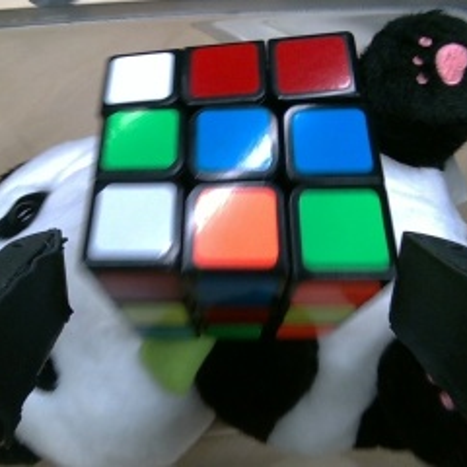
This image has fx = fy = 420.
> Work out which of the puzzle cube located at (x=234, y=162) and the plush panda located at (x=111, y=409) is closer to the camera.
Should be the puzzle cube.
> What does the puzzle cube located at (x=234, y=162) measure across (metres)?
I'd put it at 0.019 metres.
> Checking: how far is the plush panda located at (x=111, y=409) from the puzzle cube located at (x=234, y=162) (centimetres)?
I get 9.3 centimetres.
